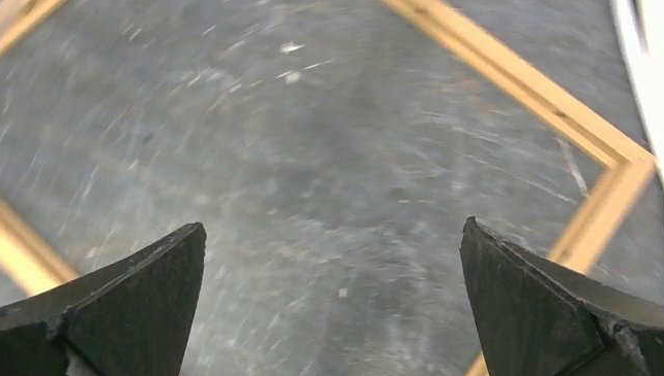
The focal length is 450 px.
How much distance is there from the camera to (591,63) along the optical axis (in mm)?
340

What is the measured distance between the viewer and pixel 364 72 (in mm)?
333

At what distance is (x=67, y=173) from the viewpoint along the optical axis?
0.308 metres

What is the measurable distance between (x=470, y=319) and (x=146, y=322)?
0.238 metres

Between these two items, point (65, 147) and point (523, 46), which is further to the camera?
point (523, 46)

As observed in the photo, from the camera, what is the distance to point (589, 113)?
320mm

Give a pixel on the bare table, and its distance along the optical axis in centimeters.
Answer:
(316,139), 31.9 centimeters

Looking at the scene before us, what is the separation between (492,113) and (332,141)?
0.121 metres

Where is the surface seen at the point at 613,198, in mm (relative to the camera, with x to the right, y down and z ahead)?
(197, 7, 307)

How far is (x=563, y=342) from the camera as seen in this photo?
0.269ft

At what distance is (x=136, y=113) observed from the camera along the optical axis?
0.320 m

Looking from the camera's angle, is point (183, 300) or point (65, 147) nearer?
point (183, 300)

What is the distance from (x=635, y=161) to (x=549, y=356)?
289 mm

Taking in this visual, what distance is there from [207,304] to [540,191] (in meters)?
0.242

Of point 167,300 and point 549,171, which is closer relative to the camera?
point 167,300

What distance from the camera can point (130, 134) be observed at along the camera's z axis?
1.036 feet

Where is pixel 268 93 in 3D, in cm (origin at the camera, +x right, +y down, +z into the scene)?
(-4.7, -7.0, 32.6)

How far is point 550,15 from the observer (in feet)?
1.147
